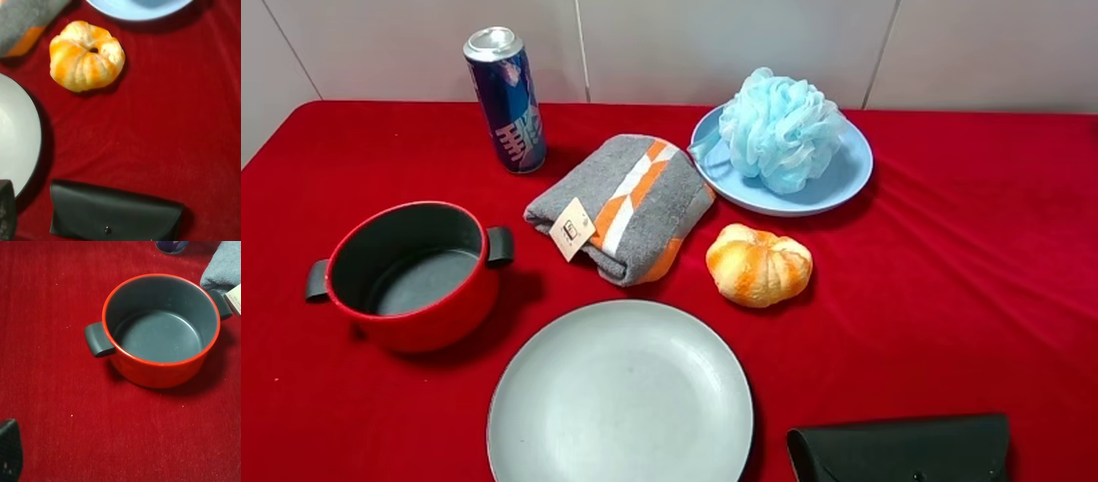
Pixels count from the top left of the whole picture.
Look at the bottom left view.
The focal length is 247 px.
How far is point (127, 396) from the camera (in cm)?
33.6
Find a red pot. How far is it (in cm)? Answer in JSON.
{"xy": [161, 331], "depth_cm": 37.9}
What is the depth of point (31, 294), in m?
0.440
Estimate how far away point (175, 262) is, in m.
0.471
